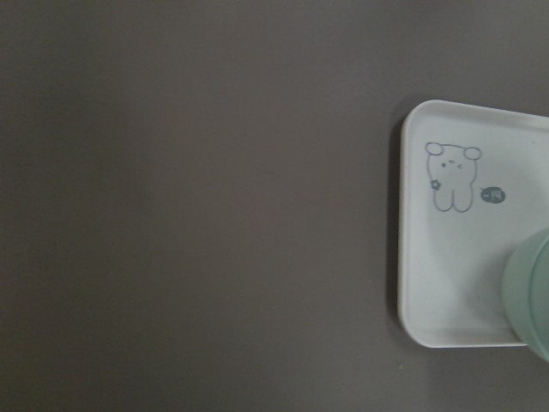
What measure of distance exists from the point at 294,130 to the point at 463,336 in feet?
0.791

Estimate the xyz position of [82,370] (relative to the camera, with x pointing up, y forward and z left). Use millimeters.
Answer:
(-117, 287, 139)

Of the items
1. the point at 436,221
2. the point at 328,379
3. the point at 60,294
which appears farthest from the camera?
the point at 436,221

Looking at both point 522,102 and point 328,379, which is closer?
point 328,379

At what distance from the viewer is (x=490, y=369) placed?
14.60 inches

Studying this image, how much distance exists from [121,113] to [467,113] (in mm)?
304

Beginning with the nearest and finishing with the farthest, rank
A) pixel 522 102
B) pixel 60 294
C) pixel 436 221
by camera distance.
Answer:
pixel 60 294, pixel 436 221, pixel 522 102

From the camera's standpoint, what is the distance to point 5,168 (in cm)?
28.0

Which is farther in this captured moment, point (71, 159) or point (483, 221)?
point (483, 221)

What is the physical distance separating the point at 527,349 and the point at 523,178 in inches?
6.52

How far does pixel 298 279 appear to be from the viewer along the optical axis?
0.330 metres

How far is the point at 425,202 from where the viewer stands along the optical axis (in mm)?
360

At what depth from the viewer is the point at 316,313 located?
0.332m

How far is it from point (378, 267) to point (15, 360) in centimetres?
28.6

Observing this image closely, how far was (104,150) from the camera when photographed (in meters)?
0.297

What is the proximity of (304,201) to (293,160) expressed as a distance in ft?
0.116

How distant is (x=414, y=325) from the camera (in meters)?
0.352

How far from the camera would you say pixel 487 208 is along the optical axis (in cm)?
37.7

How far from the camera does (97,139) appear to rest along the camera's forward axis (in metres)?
0.296

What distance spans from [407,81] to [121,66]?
0.243m

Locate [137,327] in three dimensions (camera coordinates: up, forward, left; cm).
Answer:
(-8.9, 29.8, 10.2)

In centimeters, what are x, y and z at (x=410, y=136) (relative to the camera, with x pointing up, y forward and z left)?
(6.5, 35.9, -12.2)

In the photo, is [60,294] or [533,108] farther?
[533,108]
